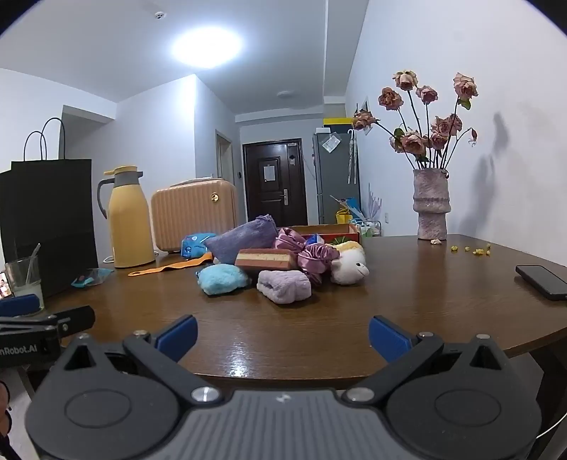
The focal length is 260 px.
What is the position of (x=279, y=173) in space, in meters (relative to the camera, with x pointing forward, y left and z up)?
(4.966, 0.100, 1.608)

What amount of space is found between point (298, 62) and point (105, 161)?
9.914ft

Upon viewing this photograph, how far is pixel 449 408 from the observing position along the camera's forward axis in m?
0.044

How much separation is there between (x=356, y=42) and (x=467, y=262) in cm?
272.5

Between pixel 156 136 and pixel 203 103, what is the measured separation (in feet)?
2.612

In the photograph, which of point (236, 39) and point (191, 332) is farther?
point (236, 39)

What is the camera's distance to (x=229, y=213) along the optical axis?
0.861 metres

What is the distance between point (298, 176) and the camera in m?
4.948

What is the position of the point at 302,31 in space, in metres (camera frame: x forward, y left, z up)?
(2.037, -0.186, 2.392)

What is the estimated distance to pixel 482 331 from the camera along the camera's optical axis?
0.222 m

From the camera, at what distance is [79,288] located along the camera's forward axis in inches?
19.84

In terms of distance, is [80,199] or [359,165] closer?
[80,199]

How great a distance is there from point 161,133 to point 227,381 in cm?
352.9

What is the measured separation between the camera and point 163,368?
65 millimetres

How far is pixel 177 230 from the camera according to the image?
2.858 ft

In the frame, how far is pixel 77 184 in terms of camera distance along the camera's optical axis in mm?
508

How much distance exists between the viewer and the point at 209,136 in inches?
133.68

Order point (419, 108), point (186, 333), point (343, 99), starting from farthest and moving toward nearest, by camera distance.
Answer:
point (343, 99), point (419, 108), point (186, 333)

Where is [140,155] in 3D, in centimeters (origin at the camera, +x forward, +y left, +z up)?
(295.4, 191.1, 133.6)

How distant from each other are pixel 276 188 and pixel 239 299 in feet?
15.844

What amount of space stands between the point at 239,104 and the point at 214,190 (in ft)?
13.360

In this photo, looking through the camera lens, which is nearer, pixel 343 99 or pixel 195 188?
pixel 195 188

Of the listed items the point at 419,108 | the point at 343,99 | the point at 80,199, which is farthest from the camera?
the point at 343,99
